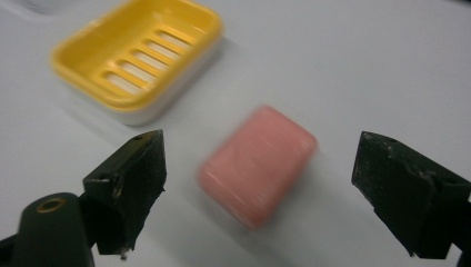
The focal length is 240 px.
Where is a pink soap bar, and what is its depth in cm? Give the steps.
Pixel: (249, 174)
Edge pixels: (223, 206), (292, 121)
Size in the image = sqrt((292 - 223)^2 + (206 - 121)^2) = 109 px
True size: about 7.5 cm
Distance = focal length * true size / size in the image = 240 * 7.5 / 109 = 16.5 cm
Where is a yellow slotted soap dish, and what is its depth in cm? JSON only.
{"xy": [128, 59], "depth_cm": 21.9}
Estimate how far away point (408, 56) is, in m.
0.260
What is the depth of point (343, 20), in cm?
28.5
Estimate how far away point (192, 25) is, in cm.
23.7
